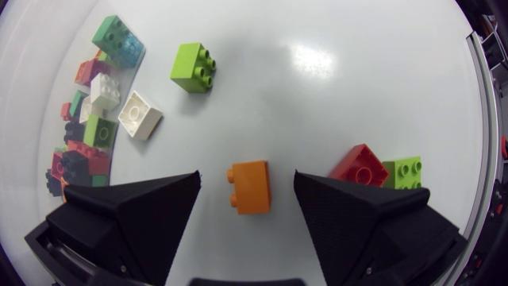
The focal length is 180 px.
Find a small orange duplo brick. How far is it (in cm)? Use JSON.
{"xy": [253, 195], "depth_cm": 9.9}
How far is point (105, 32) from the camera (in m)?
0.108
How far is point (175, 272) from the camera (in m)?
0.127
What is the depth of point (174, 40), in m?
0.168
